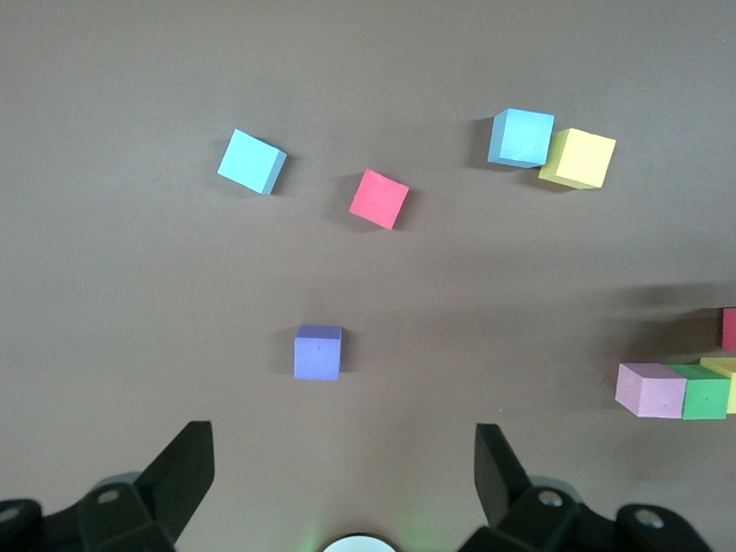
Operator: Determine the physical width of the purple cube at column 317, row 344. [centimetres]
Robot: 6.0
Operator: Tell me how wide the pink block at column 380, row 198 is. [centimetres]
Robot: 5.8
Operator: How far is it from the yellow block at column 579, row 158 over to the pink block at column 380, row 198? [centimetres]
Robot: 25.6
